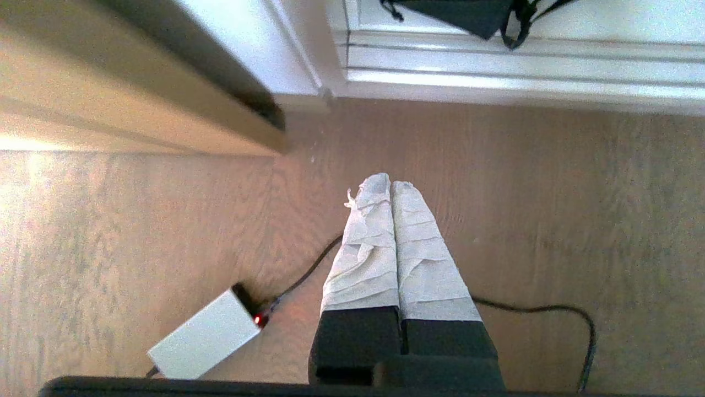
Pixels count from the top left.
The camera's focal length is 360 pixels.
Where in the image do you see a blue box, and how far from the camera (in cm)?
I don't see any blue box in this image.
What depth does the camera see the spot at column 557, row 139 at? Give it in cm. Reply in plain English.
The distance from the camera to the spot at column 557, row 139 is 69.1cm.
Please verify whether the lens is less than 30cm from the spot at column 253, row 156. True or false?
false
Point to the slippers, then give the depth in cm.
I can't find the slippers in this picture.
